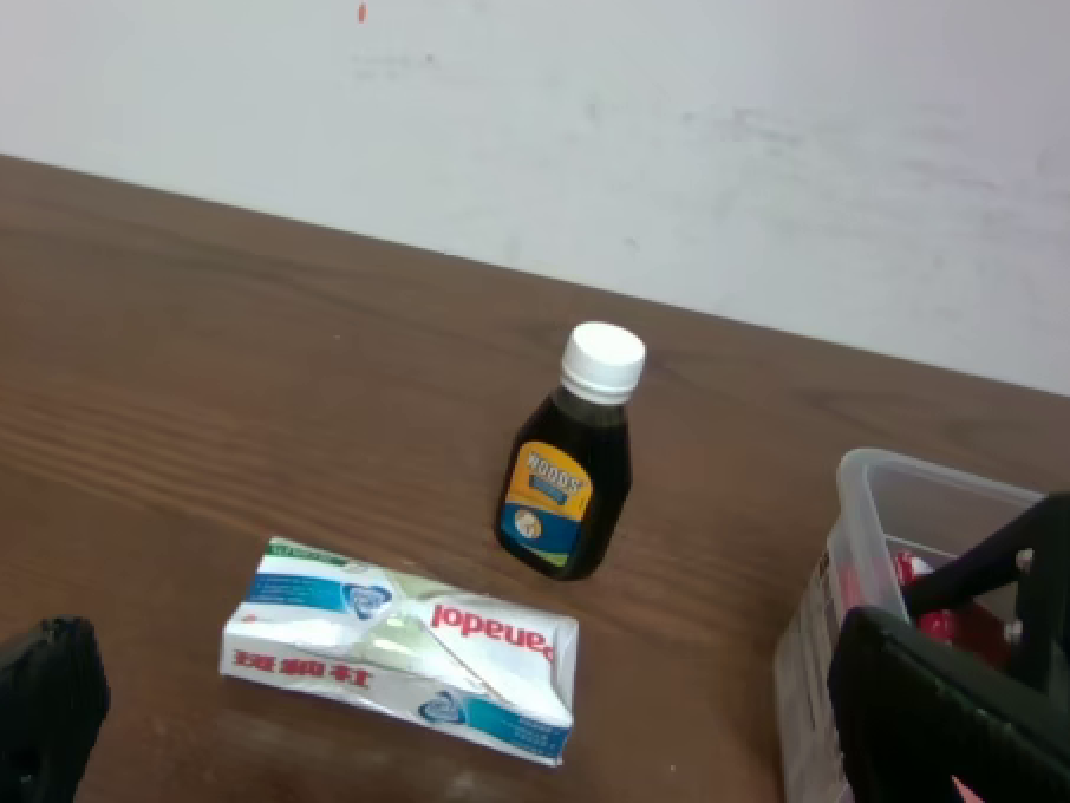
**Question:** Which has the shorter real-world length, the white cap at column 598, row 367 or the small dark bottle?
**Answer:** white cap

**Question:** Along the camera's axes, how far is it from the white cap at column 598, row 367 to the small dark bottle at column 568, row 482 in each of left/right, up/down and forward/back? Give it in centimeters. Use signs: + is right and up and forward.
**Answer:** (-0.8, -4.7, +2.4)

